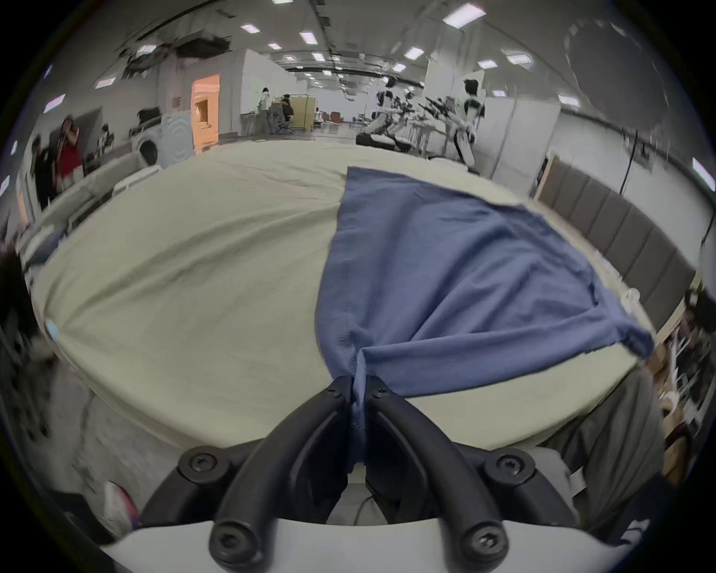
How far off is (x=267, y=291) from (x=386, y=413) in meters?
0.126

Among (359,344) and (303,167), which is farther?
(303,167)

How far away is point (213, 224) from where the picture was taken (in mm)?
212

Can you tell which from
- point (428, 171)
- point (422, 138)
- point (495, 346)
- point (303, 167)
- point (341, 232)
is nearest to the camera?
point (495, 346)

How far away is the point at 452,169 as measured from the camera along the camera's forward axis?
2.712ft

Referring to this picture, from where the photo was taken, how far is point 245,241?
7.55 inches

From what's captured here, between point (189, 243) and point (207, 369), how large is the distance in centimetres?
15.4

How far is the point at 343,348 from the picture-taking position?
13.1 centimetres

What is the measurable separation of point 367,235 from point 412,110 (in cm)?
427.3

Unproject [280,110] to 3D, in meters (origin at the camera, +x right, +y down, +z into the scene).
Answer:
(-2.264, -5.198, 4.525)

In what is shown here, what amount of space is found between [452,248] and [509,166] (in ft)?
11.696

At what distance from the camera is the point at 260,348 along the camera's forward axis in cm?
12.5

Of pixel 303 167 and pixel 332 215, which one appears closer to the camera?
pixel 332 215

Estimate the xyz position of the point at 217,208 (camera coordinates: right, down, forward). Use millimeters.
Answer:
(-199, -112, 244)

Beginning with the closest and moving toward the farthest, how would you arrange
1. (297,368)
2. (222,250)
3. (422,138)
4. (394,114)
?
(297,368) < (222,250) < (394,114) < (422,138)

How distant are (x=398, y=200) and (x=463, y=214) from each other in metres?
0.123

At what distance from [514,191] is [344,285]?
3.460m

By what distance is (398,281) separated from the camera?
0.188 m

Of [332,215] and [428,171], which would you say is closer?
[332,215]

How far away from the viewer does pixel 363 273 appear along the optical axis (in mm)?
183

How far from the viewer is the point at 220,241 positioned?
18.7cm

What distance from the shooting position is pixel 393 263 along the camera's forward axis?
20.4cm

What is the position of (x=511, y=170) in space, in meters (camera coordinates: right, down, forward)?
(2.318, -1.773, 2.342)
